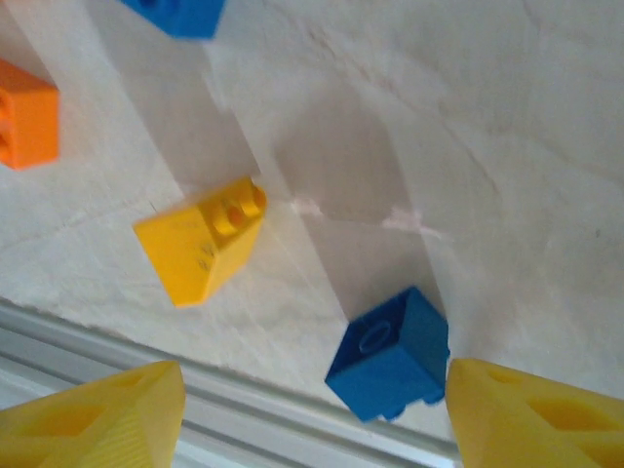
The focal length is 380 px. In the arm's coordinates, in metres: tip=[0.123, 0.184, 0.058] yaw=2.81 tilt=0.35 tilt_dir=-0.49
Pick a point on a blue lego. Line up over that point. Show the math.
Blue lego: at (390, 356)
Going straight down, the gripper lands at: (360, 280)
Error right in the image ≈ 0.016 m
Error up in the image ≈ -0.006 m
Image right, in the arm's axes = (cos(yaw), sin(yaw)) = (cos(2.81), sin(2.81)) = (-0.946, 0.326)
Image up, in the arm's axes = (-sin(yaw), cos(yaw)) = (-0.326, -0.946)
Move = error right * image right + error up * image up = 0.016 * (-0.946, 0.326) + (-0.006) * (-0.326, -0.946) = (-0.013, 0.011) m
Target = tip + move = (0.123, 0.184) + (-0.013, 0.011) = (0.110, 0.195) m
Length of the move = sqrt((-0.013)^2 + 0.011^2) = 0.017 m
Lined up before the move (within 0.02 m)? 0.017 < 0.02, so yes
